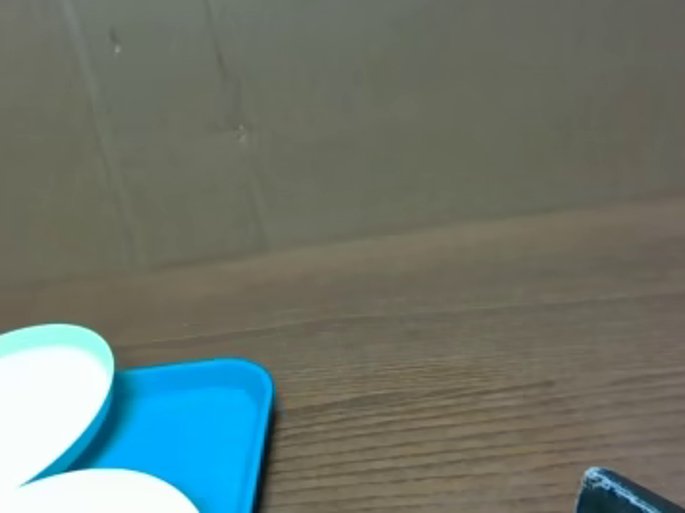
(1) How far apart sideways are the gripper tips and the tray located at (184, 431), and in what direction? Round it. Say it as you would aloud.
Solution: Left two inches
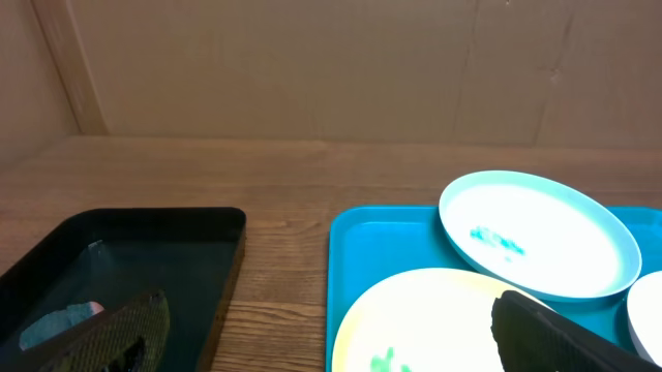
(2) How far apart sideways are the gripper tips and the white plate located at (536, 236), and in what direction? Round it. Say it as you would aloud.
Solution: Right nine inches
